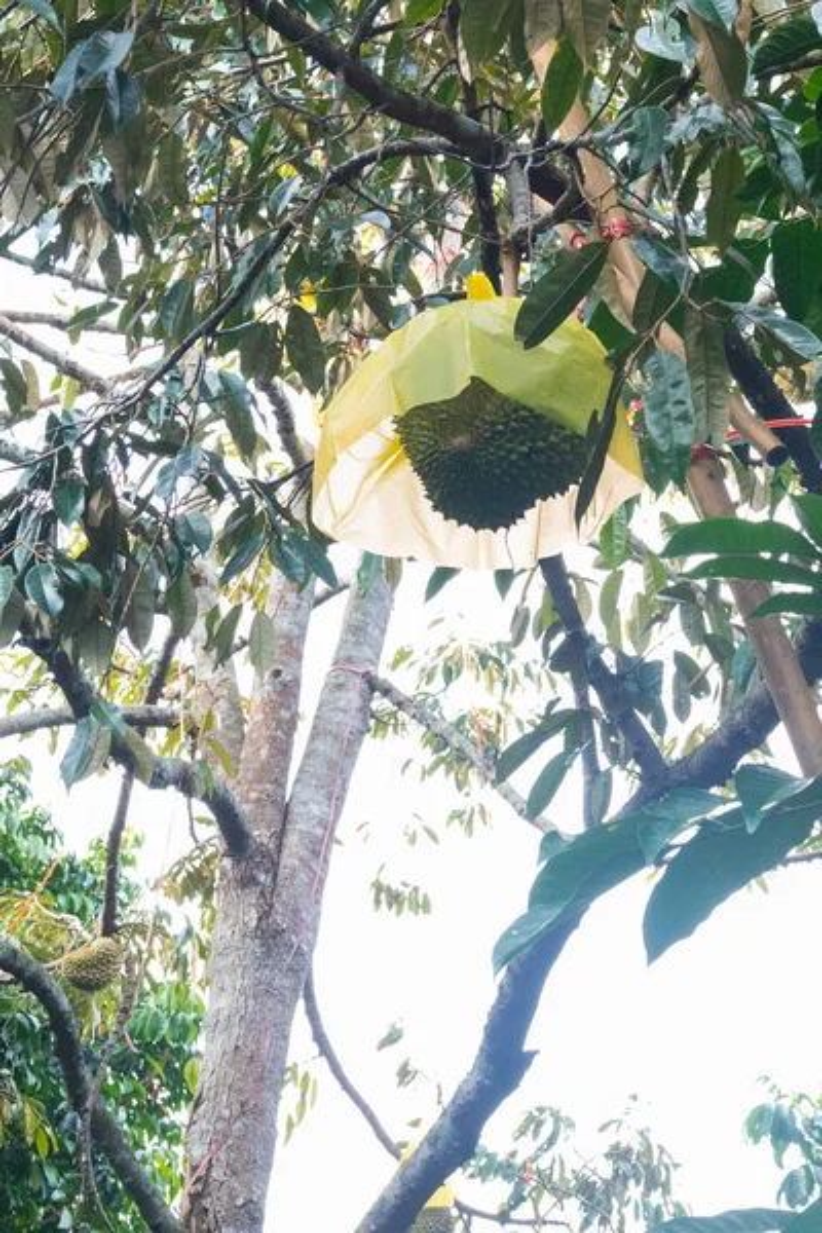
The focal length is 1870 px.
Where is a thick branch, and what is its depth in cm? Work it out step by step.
Pixel: (473, 1092)
Edges: (391, 1231), (576, 919)
Span in the image = √((576 - 391)² + (1231 - 919)²) = 363 px
Actual span ≈ 51.4 cm
Distance from the camera = focal length · actual span / span in the image = 1870 · 51.4 / 363 = 264.8 cm
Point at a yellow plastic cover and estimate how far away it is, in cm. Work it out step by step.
Pixel: (432, 377)
Edges: (317, 488), (609, 385)
Span in the image = √((609 - 317)² + (488 - 385)²) = 310 px
Actual span ≈ 31.6 cm
Distance from the camera = focal length · actual span / span in the image = 1870 · 31.6 / 310 = 190.6 cm
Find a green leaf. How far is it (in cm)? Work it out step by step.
Pixel: (730, 1223)
Edges: (650, 1229), (814, 1231)
Span in the image = √((814 - 650)² + (1231 - 1229)²) = 164 px
Actual span ≈ 13.6 cm
Distance from the camera = focal length · actual span / span in the image = 1870 · 13.6 / 164 = 155.1 cm
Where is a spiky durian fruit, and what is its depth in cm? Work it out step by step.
Pixel: (490, 455)
Edges: (399, 438), (582, 471)
Span in the image = √((582 - 399)² + (471 - 438)²) = 186 px
Actual span ≈ 19.1 cm
Distance from the camera = focal length · actual span / span in the image = 1870 · 19.1 / 186 = 192.0 cm
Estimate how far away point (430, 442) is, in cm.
195.9
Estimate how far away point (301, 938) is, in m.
3.300
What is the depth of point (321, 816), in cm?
352.2
